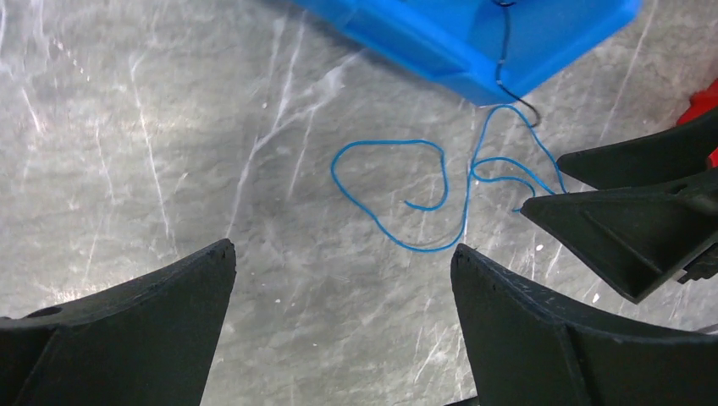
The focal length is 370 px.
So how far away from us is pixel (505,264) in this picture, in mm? About 315 millimetres
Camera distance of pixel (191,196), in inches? About 8 inches
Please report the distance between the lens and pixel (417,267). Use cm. About 28 centimetres
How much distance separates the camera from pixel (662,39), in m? About 0.35 metres
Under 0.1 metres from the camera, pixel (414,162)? No
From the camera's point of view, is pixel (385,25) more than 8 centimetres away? Yes
